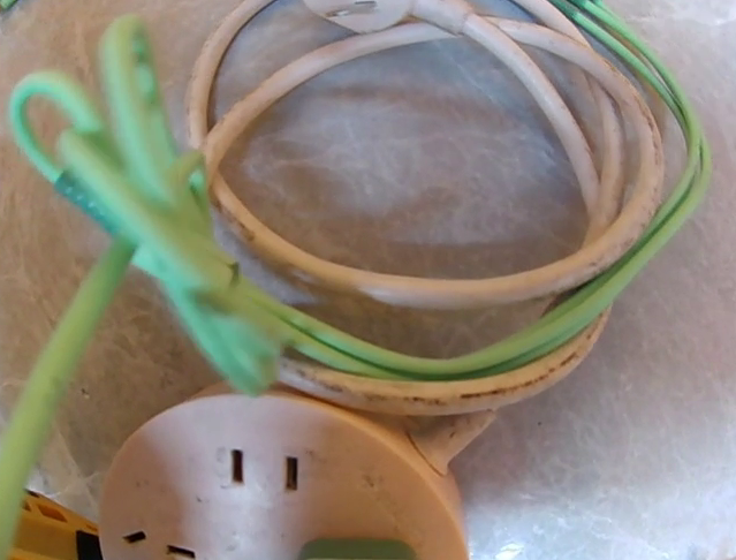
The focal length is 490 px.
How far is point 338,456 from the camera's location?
98 mm

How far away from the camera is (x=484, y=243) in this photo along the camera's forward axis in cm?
13.0

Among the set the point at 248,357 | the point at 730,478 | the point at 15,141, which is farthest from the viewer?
the point at 15,141

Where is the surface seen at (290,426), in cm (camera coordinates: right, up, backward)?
(-1.6, -3.1, -9.9)

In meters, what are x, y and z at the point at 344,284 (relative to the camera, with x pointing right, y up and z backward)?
(-0.006, -0.001, -0.118)

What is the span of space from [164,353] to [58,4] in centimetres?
15.9

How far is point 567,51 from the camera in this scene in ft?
0.40

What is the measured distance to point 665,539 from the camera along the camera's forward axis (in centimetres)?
12.2

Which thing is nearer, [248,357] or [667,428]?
[248,357]

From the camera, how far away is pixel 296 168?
13.4 cm

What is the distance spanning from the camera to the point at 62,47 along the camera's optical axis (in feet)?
0.47

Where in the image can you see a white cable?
[518,279]

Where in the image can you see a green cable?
(612, 290)

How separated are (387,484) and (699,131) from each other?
0.14 metres

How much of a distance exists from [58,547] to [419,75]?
0.17m

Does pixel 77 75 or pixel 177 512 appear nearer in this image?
pixel 177 512

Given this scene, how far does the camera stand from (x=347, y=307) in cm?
13.1

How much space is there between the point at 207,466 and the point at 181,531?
0.02 metres

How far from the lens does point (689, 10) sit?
130mm
